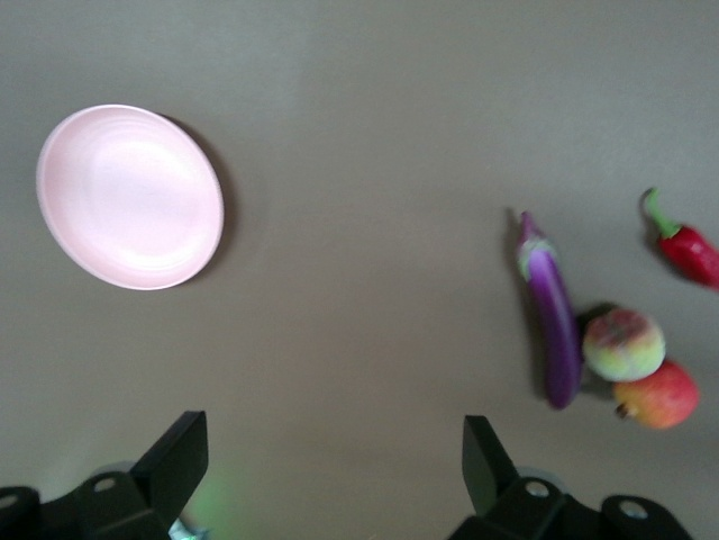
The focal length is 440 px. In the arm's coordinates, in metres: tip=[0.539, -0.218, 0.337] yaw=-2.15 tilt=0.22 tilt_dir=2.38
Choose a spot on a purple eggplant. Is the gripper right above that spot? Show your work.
Purple eggplant: pixel (535, 250)
Spot straight below the gripper: (365, 238)
Error right in the image ≈ 0.177 m
Error up in the image ≈ -0.006 m
Image right, in the arm's axes = (cos(yaw), sin(yaw)) = (cos(-2.15), sin(-2.15)) = (-0.547, -0.837)
Image up, in the arm's axes = (-sin(yaw), cos(yaw)) = (0.837, -0.547)
Move = error right × image right + error up × image up = 0.177 × (-0.547, -0.837) + (-0.006) × (0.837, -0.547) = (-0.102, -0.145) m
Target = tip + move = (0.539, -0.218) + (-0.102, -0.145) = (0.437, -0.363) m
Length of the move = √((-0.102)² + (-0.145)²) = 0.177 m
Lined up (within 0.02 m)? 0.177 ≥ 0.02, so no
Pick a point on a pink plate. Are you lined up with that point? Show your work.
Pink plate: pixel (130, 197)
Spot straight below the gripper: (365, 238)
Error right in the image ≈ -0.258 m
Error up in the image ≈ 0.052 m
Image right, in the arm's axes = (cos(yaw), sin(yaw)) = (cos(-2.15), sin(-2.15)) = (-0.547, -0.837)
Image up, in the arm's axes = (-sin(yaw), cos(yaw)) = (0.837, -0.547)
Move = error right × image right + error up × image up = -0.258 × (-0.547, -0.837) + 0.052 × (0.837, -0.547) = (0.185, 0.188) m
Target = tip + move = (0.539, -0.218) + (0.185, 0.188) = (0.724, -0.030) m
Length of the move = √(0.185² + 0.188²) = 0.264 m
Lined up (within 0.02 m)? 0.264 ≥ 0.02, so no
